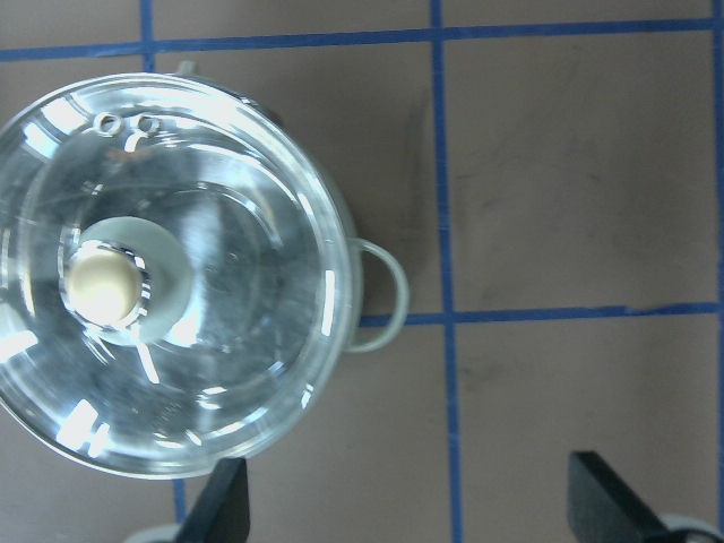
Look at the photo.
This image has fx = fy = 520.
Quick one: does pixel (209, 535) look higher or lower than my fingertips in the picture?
lower
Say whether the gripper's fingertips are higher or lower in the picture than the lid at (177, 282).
lower
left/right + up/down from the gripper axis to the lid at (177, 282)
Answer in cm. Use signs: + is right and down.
[-12.9, -3.7]
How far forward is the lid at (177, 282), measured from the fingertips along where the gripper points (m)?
0.169
